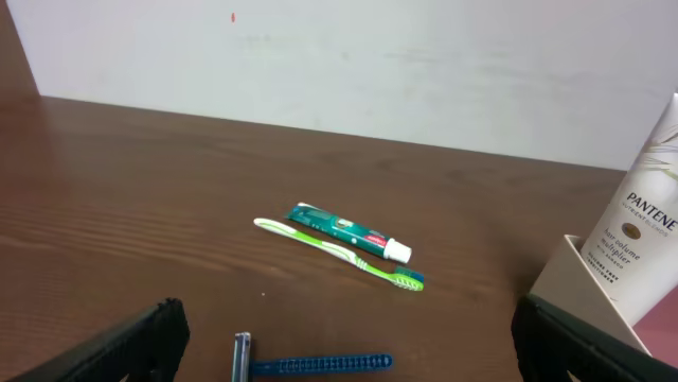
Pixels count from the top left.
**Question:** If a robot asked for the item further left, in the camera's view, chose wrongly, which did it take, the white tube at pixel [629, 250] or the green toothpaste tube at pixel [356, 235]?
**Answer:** the white tube

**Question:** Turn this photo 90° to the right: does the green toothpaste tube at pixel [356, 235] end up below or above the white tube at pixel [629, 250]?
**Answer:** above

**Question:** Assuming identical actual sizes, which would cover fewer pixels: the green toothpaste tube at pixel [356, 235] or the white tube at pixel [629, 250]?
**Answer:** the green toothpaste tube

